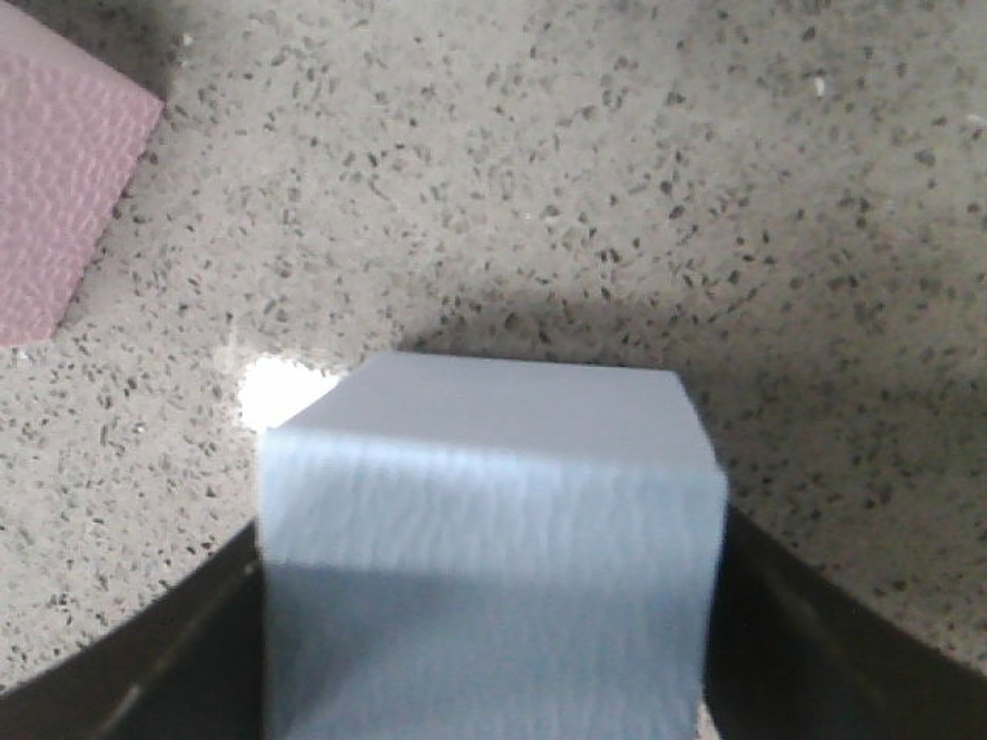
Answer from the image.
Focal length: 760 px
For the TCP to aim directly at the block, the required in-plane correction is 0.1 in left and 0.6 in up.
